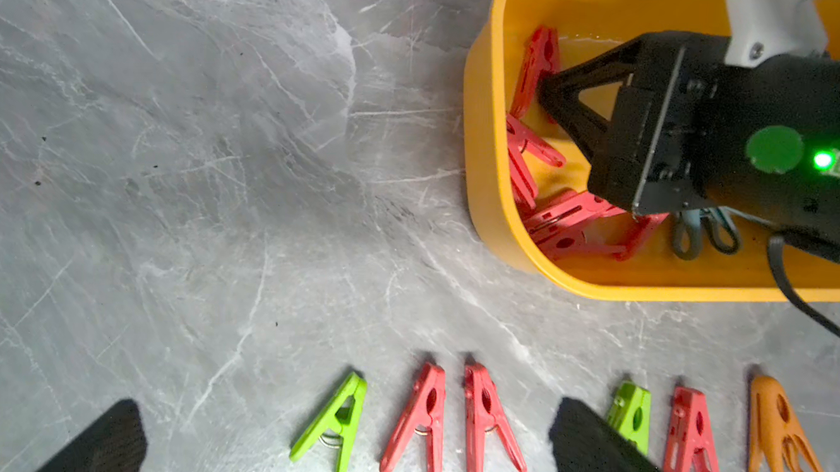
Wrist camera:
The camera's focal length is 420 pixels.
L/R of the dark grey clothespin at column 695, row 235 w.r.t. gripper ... right
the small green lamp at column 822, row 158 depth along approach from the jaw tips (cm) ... 4.5
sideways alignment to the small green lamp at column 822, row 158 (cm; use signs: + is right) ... +13.0
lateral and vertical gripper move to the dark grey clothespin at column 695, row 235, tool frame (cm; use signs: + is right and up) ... (+19.7, -5.0)
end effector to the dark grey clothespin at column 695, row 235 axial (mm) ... 144
